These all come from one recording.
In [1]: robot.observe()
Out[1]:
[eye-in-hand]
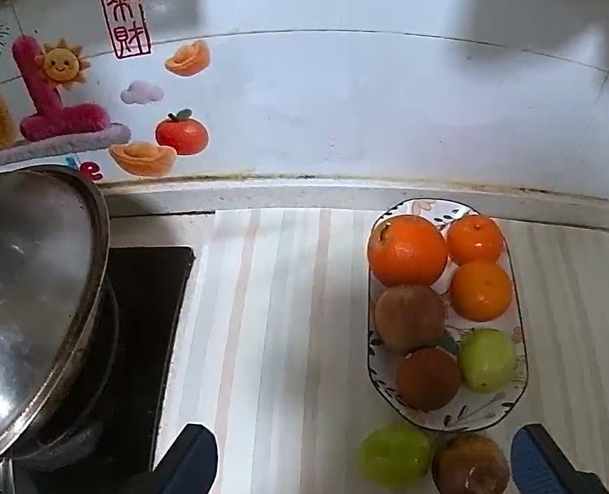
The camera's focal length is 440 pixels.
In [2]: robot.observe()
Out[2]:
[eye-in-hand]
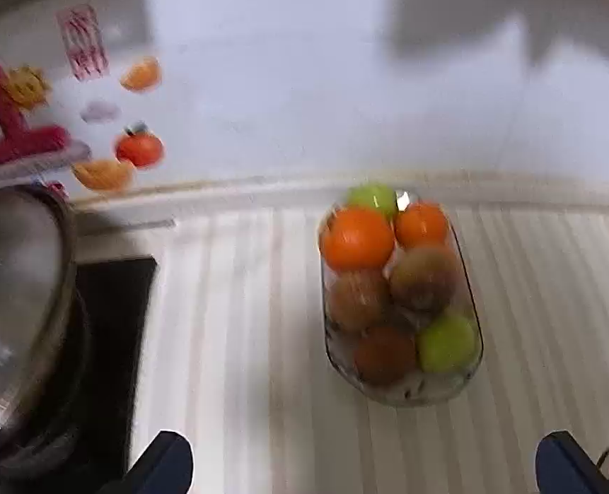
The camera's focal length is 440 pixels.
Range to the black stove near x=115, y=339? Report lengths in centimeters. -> about 44.3 centimetres
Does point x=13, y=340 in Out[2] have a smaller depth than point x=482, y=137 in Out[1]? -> yep
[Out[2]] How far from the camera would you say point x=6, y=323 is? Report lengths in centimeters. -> about 28.5 centimetres
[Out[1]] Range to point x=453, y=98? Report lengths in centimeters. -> about 40.2 centimetres
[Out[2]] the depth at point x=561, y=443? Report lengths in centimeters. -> about 8.4 centimetres
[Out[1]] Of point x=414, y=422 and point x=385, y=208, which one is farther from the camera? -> point x=385, y=208
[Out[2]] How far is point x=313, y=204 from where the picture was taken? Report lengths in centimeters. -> about 55.7 centimetres
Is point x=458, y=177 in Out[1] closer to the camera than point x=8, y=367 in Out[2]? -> nope
